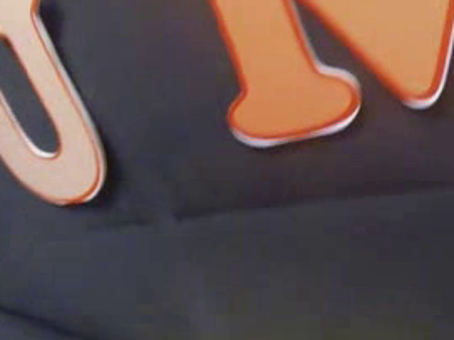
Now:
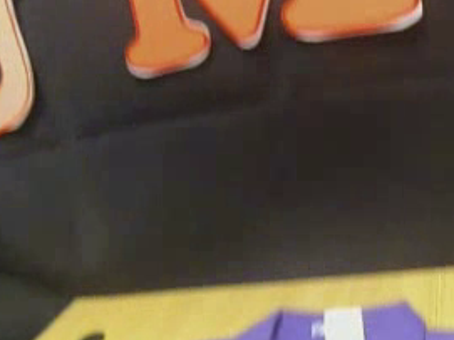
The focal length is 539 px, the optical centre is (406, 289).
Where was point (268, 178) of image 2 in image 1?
[451, 278]
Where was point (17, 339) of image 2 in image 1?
out of view
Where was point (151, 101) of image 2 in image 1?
[274, 177]
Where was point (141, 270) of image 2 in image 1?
out of view
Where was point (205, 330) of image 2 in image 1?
out of view
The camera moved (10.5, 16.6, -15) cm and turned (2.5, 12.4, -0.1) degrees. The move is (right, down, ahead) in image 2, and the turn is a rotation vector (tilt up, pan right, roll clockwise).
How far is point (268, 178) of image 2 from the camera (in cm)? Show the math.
Same point in image 1: (451, 278)
Lens distortion: too large to triangulate
Estimated depth ≈ 64.0 cm
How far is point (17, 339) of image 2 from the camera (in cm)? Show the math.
Same point in image 1: out of view, so can't triangulate
Estimated depth ≈ 81.4 cm
